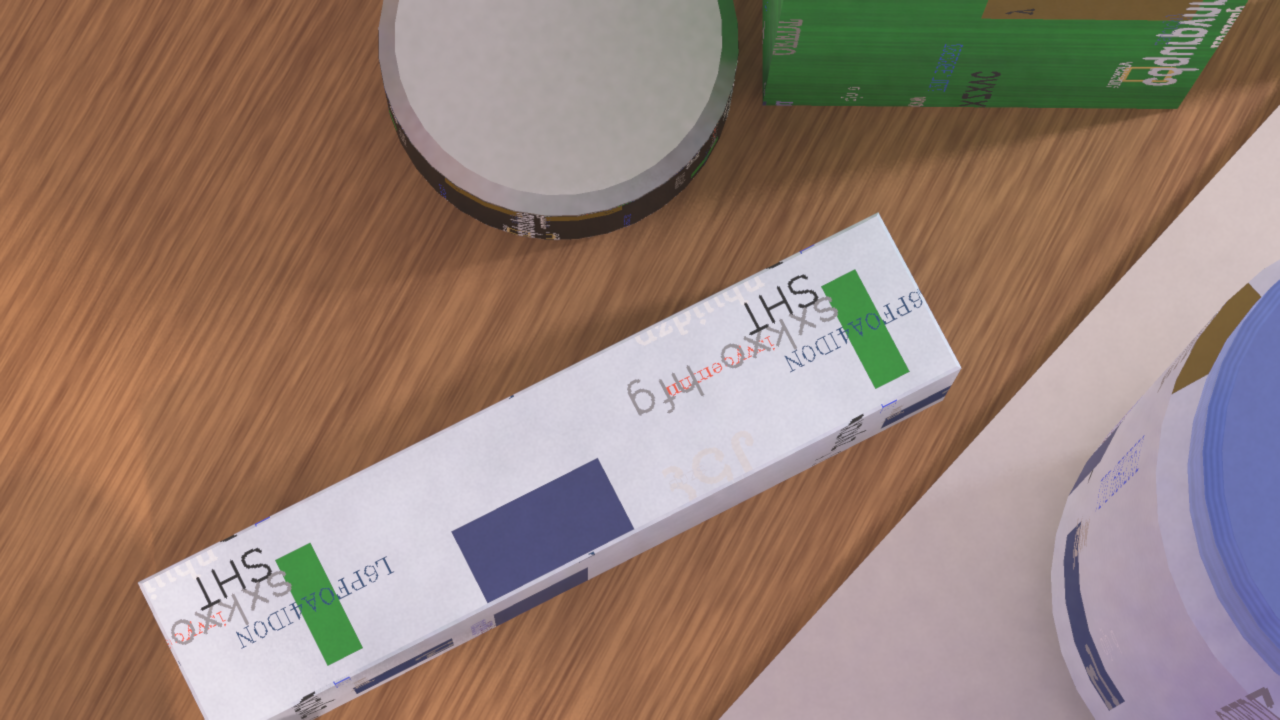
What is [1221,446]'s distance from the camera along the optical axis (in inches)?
17.01

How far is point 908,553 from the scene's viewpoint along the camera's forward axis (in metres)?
0.56

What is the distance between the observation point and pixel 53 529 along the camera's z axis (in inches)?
34.03

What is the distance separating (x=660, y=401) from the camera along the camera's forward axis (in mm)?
827

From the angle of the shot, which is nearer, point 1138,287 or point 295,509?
point 1138,287

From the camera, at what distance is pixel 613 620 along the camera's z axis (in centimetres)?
86.3

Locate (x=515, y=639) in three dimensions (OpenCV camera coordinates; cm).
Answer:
(-3.0, 6.6, 86.1)

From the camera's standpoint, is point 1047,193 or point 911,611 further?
point 1047,193

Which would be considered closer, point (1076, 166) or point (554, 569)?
point (554, 569)

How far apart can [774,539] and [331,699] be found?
4.46 inches

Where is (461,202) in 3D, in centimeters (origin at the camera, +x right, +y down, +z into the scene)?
(-4.3, -3.8, 86.5)

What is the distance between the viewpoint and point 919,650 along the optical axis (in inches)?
21.86

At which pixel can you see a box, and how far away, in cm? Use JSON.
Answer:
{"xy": [555, 483], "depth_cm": 82.3}

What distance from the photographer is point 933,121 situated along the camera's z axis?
886mm

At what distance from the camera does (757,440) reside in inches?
32.49

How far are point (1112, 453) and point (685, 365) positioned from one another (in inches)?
12.91

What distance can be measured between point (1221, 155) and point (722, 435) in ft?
0.50

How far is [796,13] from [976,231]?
0.330 ft
